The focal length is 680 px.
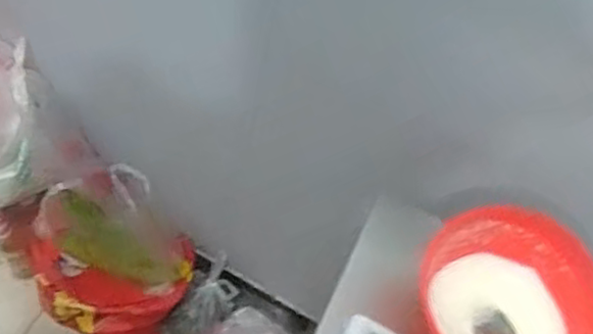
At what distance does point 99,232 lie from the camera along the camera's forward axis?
1214 millimetres

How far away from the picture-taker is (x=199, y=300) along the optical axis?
4.218 ft

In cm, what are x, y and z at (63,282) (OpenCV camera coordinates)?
(-42.1, 20.6, 121.7)

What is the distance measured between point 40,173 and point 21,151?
0.087 metres

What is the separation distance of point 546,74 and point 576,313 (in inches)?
12.53

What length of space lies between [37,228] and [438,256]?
32.15 inches

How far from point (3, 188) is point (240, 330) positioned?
487 millimetres

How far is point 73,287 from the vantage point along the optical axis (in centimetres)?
122.0

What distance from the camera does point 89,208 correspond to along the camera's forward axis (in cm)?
116.7

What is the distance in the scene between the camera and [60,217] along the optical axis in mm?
1156

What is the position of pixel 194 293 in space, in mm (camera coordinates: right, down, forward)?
(-193, 228, 1278)

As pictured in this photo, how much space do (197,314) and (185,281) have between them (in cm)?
6.8

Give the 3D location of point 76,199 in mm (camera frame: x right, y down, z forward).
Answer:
(-380, 56, 1148)

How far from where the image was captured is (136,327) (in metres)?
1.264

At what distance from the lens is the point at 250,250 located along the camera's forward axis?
51.18 inches

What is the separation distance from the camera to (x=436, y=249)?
0.625 metres

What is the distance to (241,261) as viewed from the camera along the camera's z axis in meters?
1.316
